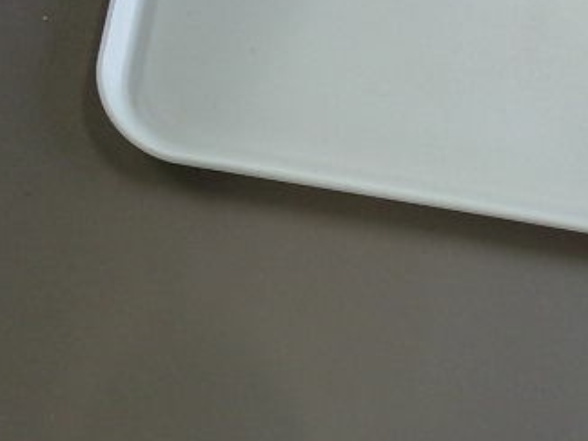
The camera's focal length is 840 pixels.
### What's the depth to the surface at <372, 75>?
32.7 cm

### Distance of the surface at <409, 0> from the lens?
33.5 cm

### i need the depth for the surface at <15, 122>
31.1 cm

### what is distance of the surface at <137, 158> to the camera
31.2 cm

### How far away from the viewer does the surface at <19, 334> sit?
29.4 cm

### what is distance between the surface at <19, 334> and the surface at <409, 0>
19.5 cm

